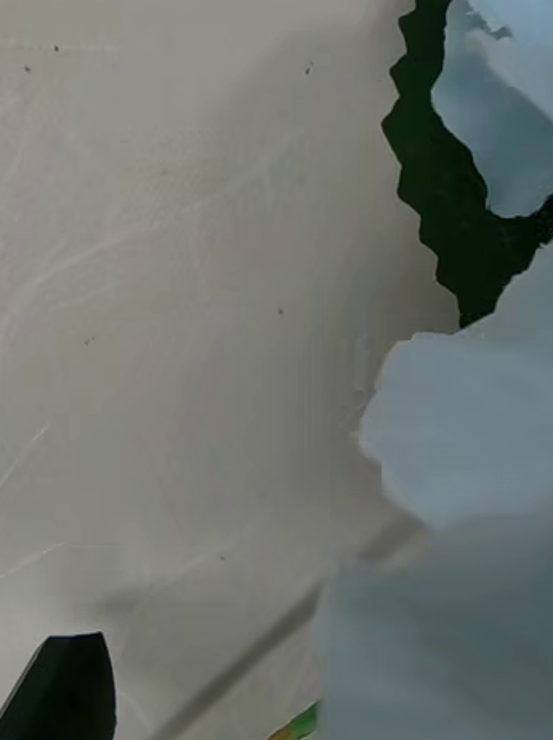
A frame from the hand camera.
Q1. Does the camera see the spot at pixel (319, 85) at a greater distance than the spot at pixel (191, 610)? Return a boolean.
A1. False

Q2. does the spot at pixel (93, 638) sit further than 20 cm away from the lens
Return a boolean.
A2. False

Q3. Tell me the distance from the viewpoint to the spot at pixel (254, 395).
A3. It's roughly 10.8 cm from the lens.

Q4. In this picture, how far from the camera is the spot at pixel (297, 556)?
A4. Around 11.7 cm.

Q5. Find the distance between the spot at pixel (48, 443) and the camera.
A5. About 10.6 cm.

